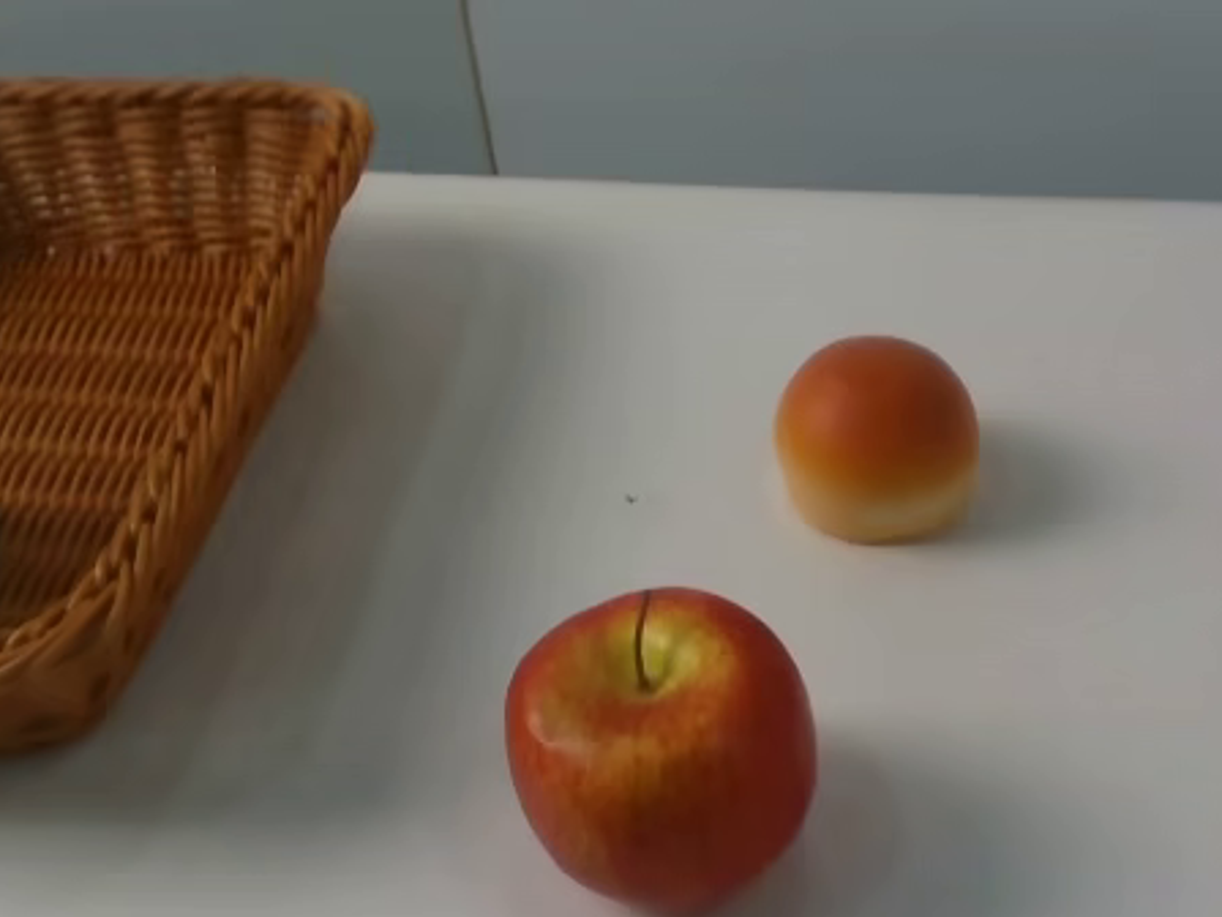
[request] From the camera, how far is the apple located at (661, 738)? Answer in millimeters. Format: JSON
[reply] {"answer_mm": 391}
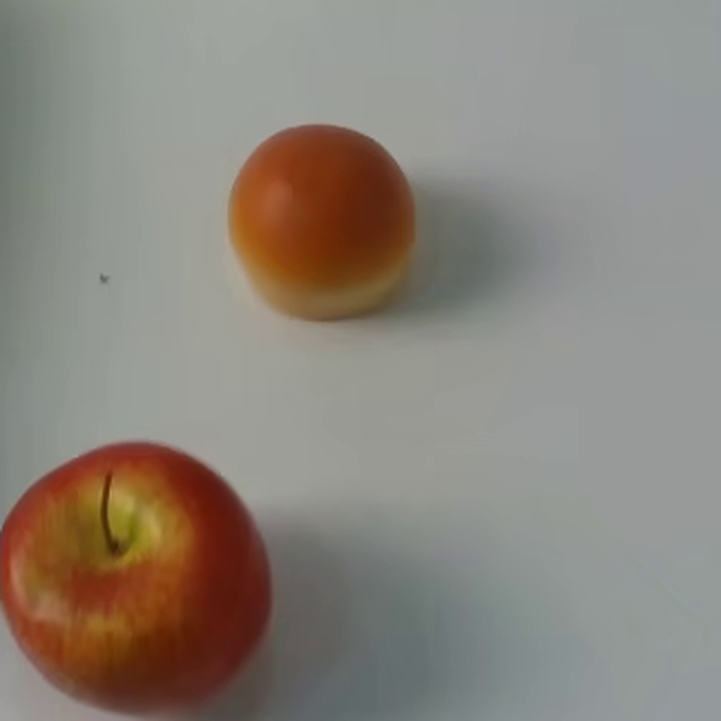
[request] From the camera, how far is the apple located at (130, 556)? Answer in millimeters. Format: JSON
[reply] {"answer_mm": 380}
